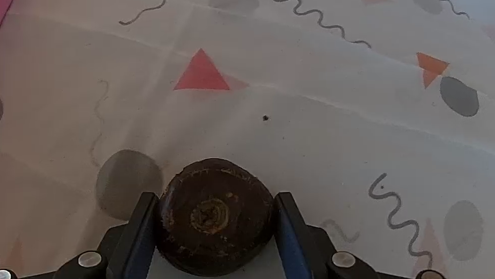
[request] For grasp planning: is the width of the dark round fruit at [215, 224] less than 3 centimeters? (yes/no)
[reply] no
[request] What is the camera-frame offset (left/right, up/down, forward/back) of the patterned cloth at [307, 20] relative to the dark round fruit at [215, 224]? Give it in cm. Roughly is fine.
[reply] right: 6 centimeters, up: 9 centimeters, forward: 7 centimeters
